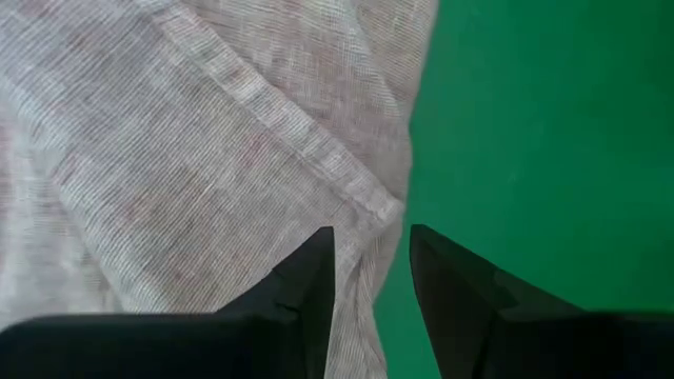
[request] The point at (364, 33): less than 300 millimetres from camera? Yes or no?
[reply] Yes
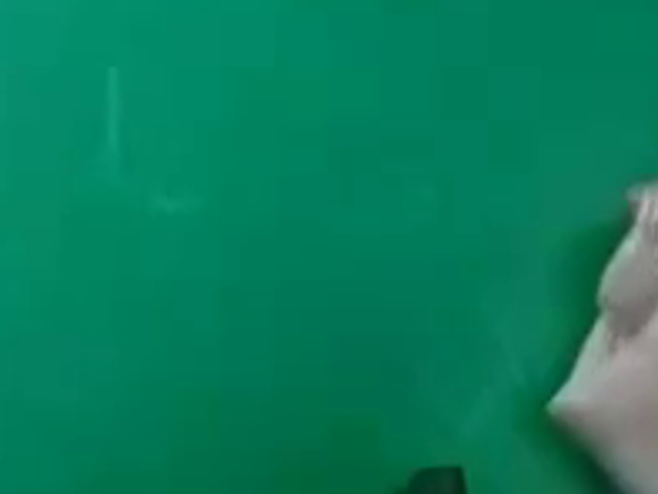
[request] The point at (268, 215): less than 49 millimetres from camera? Yes or no?
[reply] No
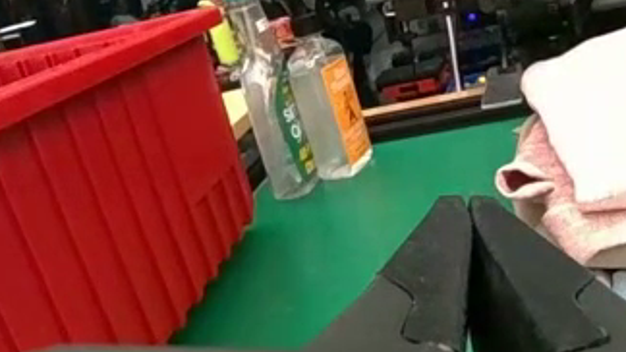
[request] The point at (198, 117): less than 200 millimetres from camera? Yes or no?
[reply] No
